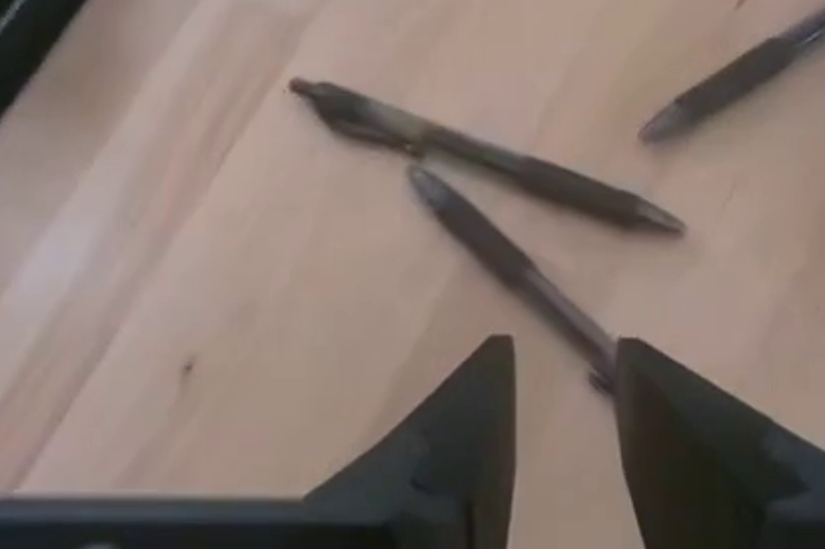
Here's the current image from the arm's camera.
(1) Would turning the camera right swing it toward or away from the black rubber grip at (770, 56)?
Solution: toward
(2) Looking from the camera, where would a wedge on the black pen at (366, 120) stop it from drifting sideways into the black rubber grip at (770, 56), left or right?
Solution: right
